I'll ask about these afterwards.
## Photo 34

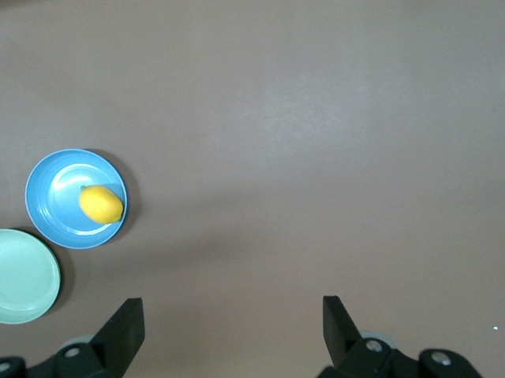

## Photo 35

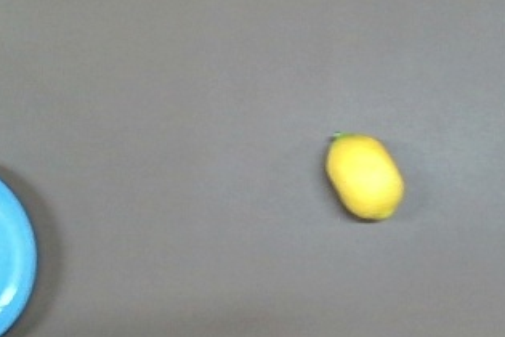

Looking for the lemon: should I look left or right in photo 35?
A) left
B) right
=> B)
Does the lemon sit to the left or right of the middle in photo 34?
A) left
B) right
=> A)
